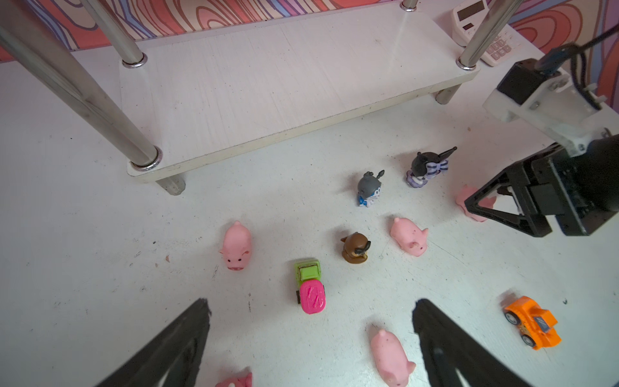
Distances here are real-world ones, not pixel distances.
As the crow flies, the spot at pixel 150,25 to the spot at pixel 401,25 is 48.3 centimeters.
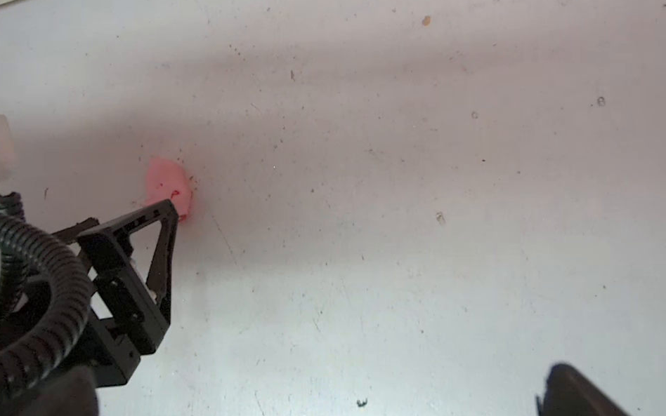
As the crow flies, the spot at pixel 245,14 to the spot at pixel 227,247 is 18.4 centimeters.
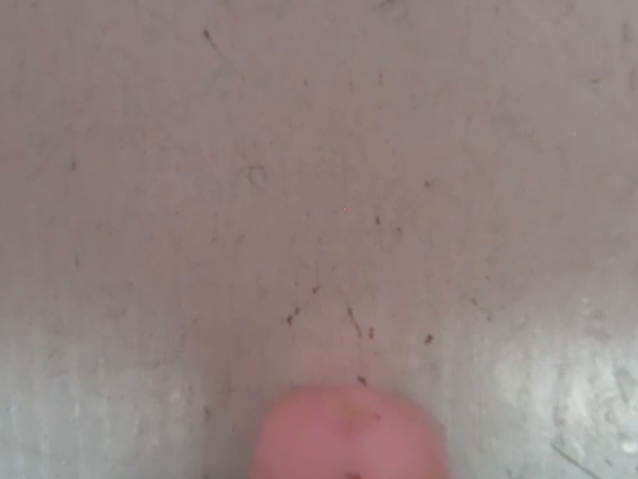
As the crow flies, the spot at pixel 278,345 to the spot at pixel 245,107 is 3.6 centimeters.
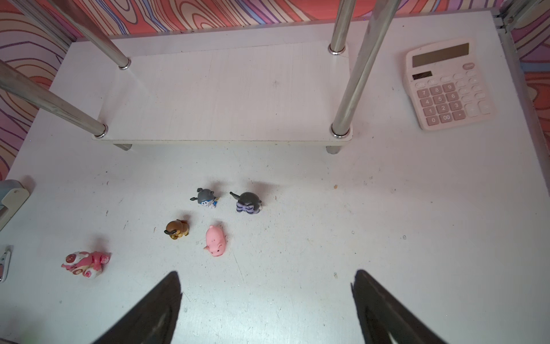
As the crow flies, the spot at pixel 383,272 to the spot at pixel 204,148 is 39.6 centimeters.
